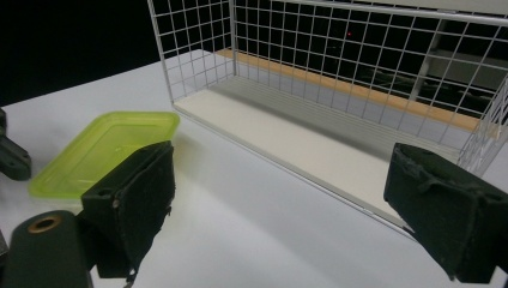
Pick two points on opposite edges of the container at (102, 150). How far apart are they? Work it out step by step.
Real size ≈ 15.5 cm
Edges: (31, 194), (159, 111)
Size in the image = √((159 − 31)² + (194 − 111)²) = 153 px
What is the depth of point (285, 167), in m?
0.319
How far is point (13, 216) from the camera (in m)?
0.270
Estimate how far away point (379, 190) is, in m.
0.274
